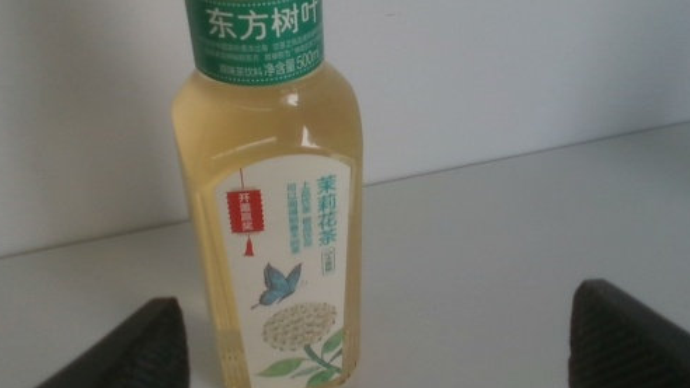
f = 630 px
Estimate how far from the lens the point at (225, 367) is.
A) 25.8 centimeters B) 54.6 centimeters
A

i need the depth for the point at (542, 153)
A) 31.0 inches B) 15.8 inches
B

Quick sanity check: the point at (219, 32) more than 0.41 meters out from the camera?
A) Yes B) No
B

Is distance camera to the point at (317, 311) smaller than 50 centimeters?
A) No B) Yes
B

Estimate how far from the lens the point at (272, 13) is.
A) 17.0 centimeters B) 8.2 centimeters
A

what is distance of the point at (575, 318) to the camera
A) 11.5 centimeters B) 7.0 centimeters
A

